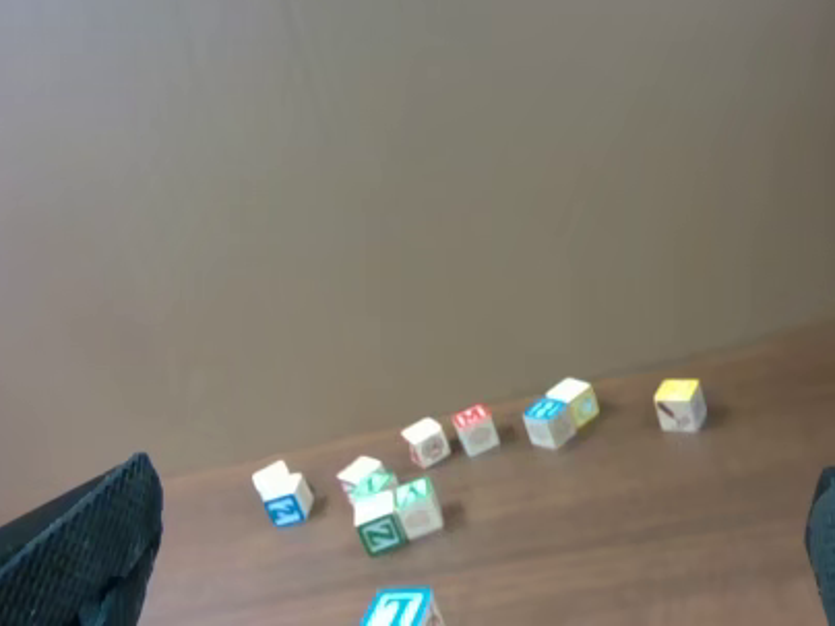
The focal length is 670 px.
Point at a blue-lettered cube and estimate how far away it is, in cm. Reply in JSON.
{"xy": [548, 426], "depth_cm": 55.9}
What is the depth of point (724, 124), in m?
0.584
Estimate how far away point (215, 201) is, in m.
0.653
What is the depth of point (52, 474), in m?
0.772
